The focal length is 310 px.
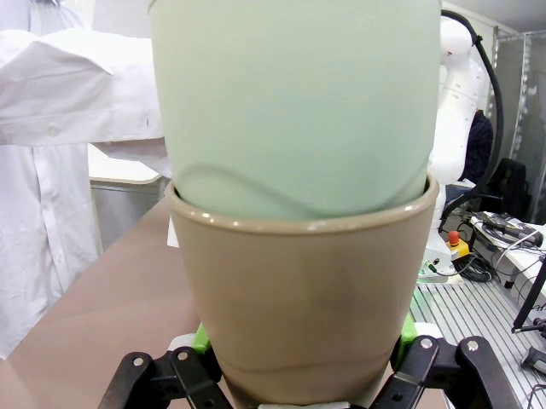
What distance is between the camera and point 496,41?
2.899 meters

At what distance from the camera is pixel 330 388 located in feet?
0.285

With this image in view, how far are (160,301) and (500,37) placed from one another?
4.643m

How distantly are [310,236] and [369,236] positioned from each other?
1.3cm

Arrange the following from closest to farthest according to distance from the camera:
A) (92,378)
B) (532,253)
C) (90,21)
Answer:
(92,378)
(532,253)
(90,21)

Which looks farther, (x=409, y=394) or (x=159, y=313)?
(x=159, y=313)

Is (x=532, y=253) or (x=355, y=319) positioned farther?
(x=532, y=253)

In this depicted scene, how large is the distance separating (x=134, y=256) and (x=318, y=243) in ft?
1.978

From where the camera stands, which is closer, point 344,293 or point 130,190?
point 344,293

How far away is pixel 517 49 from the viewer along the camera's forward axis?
2.535 meters

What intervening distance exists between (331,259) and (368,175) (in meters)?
0.020

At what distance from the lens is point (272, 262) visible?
66 mm

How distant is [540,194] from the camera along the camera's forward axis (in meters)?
2.354

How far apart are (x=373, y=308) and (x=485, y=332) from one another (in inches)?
31.18

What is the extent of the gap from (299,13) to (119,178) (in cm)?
115.8

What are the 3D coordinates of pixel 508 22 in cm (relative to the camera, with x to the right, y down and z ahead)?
(310.1, -247.2, 263.9)

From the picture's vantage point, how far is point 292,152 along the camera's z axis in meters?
0.061

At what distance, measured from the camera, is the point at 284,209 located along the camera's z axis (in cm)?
6.6

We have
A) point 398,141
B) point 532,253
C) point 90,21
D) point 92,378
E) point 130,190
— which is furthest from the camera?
point 90,21

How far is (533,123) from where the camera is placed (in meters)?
2.448

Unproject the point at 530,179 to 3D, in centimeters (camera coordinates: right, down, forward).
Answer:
(279.1, -33.4, 252.5)

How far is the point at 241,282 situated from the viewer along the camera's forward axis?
71 millimetres

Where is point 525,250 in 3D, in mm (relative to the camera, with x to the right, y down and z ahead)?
(883, 141, 824)
